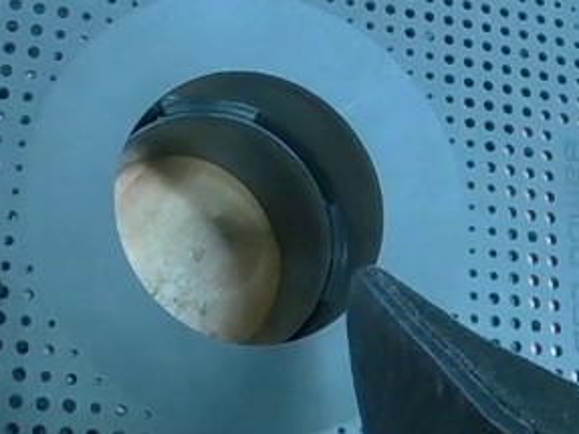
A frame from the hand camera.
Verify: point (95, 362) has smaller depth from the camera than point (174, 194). yes
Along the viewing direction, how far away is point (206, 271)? 230 millimeters
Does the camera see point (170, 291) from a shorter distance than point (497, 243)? no
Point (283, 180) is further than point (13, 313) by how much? 60 millimeters
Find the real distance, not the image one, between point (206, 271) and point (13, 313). 84 millimeters
